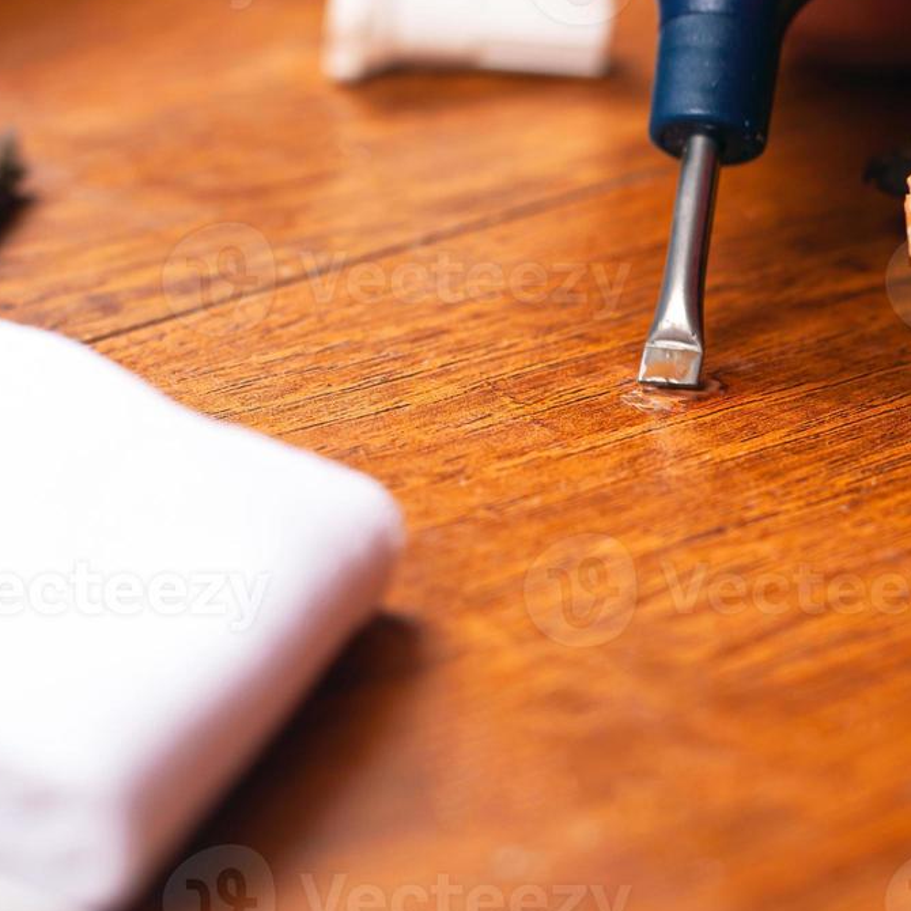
The estimated depth of the metal tool tip at pixel (685, 276) from the camera is 21 centimetres.
In this image, the depth of the white plastic cap is roughly 26 centimetres.
The estimate for the length of the metal tool tip at pixel (685, 276) is 2 centimetres.
